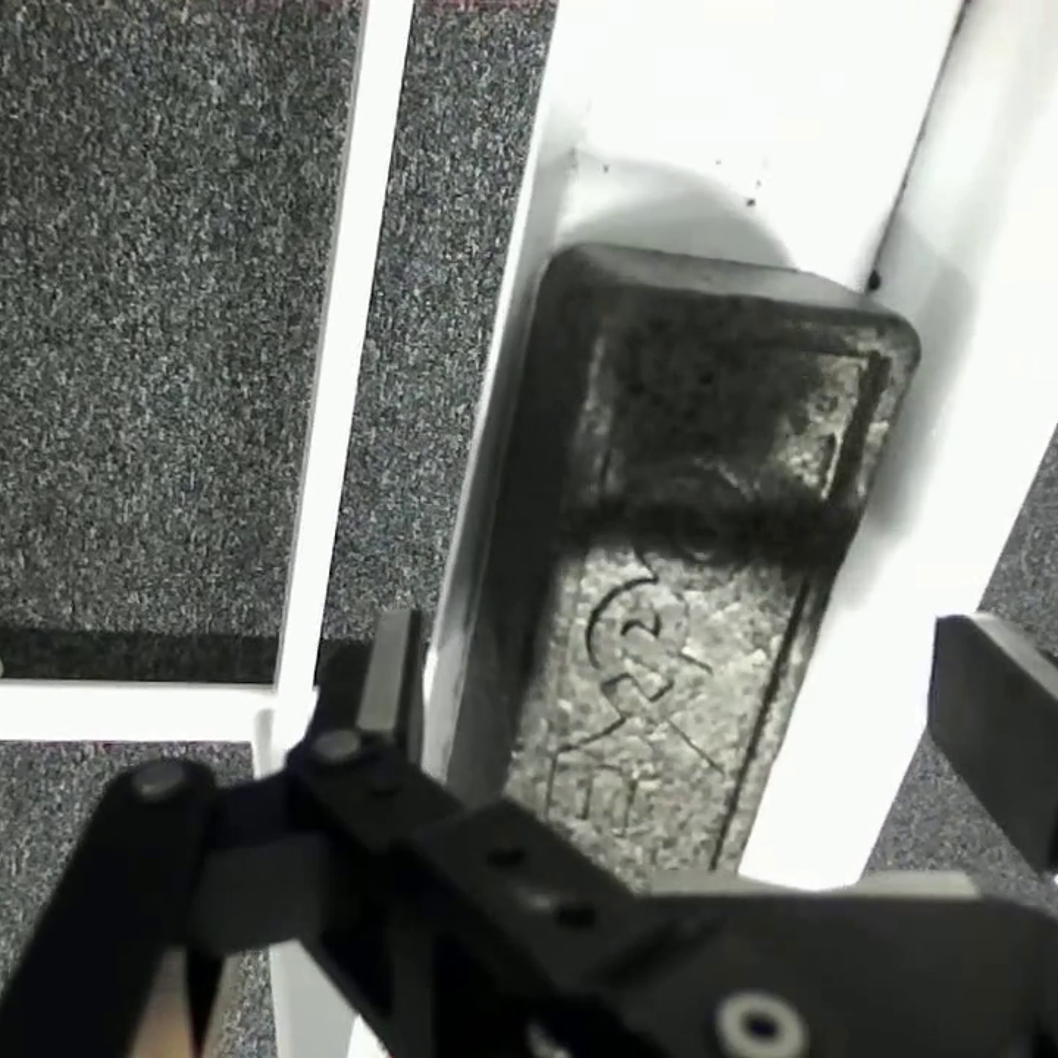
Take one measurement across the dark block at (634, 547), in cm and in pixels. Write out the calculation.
Real size ≈ 5.4 cm
Edge pixels: (499, 499), (820, 613)
Apparent size = sqrt((820 - 499)^2 + (613 - 499)^2) = 341 px
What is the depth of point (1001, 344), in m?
0.16
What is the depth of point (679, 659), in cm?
15.8
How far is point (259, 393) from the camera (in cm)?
94.6
